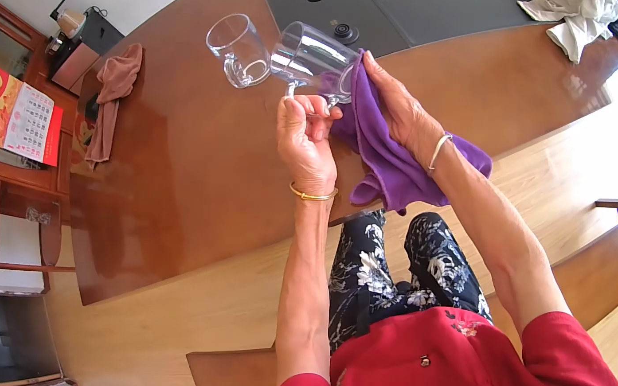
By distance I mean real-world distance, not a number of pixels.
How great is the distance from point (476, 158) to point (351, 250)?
33.9 centimetres

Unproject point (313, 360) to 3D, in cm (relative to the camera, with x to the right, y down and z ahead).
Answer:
(0.2, 20.6, 29.4)

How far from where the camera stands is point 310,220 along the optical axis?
1.084 feet

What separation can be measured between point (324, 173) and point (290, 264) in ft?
0.399

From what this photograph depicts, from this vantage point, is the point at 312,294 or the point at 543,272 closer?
the point at 543,272

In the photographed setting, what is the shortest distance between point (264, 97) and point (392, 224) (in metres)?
0.767

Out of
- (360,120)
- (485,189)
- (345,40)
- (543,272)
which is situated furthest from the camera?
(345,40)

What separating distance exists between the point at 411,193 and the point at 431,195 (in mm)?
27

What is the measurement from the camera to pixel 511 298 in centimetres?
22.1

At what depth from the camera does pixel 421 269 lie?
0.544 meters

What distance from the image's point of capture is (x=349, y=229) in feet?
2.015

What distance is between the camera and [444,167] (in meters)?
0.300

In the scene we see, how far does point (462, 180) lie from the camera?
11.16 inches

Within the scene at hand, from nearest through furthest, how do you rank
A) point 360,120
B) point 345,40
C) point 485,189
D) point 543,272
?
point 543,272, point 485,189, point 360,120, point 345,40

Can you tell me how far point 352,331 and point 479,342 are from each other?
25.0cm

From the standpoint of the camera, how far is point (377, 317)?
0.457 metres

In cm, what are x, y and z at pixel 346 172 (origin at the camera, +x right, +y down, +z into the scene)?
(6.0, -3.3, 44.3)

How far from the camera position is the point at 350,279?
1.810ft

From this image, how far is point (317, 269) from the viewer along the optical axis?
0.338 m

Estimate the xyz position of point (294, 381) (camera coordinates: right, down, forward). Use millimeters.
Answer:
(-20, 211, 256)

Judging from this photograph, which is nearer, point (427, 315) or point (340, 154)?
point (427, 315)

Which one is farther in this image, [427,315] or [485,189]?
[427,315]

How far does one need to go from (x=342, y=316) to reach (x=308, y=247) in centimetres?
25.4
